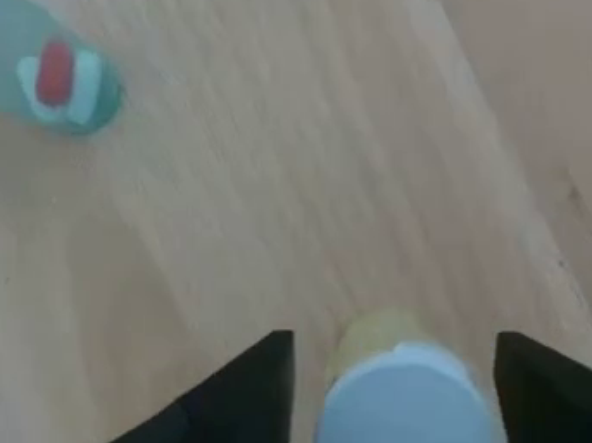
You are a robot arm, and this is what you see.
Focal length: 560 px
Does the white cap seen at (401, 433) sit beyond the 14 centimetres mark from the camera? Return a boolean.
false
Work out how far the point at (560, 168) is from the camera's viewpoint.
around 17.8 centimetres
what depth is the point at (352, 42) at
around 13.9 centimetres
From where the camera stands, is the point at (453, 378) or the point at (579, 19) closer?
the point at (453, 378)
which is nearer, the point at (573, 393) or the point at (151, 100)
the point at (573, 393)
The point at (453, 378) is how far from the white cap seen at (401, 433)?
around 1.1 centimetres
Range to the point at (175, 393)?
around 14.7 centimetres
